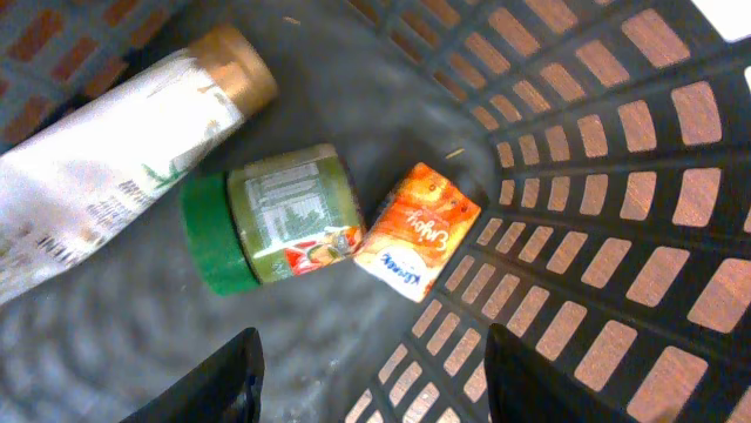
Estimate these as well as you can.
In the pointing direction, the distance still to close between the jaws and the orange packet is 14.6 centimetres.
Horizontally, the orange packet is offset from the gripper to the right.
